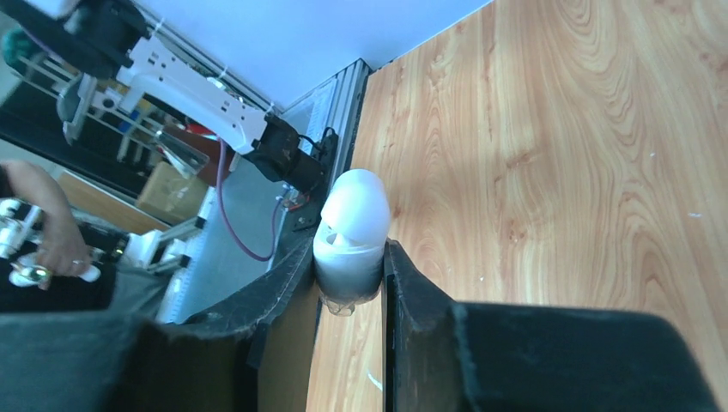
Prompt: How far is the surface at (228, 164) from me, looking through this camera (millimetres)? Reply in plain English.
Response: From the lens, the surface at (228, 164) is about 1050 millimetres away.

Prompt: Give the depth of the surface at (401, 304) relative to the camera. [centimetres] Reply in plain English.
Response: Relative to the camera, the surface at (401, 304) sits at a depth of 8.0 centimetres.

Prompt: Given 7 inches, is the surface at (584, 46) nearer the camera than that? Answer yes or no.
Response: No

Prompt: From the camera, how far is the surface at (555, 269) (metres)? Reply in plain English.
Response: In camera coordinates, the surface at (555, 269) has a depth of 0.327 metres.

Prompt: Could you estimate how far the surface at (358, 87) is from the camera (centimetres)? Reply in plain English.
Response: From the viewpoint of this photo, the surface at (358, 87) is 77.2 centimetres away.

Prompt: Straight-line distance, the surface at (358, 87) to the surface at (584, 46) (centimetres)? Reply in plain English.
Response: The straight-line distance between the surface at (358, 87) and the surface at (584, 46) is 44.5 centimetres.

